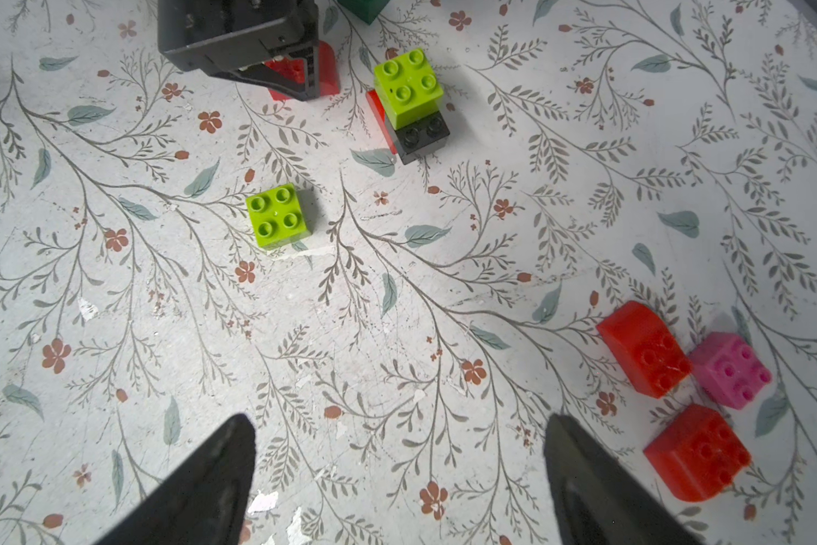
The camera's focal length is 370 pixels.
tool tip to the loose lime brick at 278,216, distance please
Report lengths in centimetres.

About 17.1 centimeters

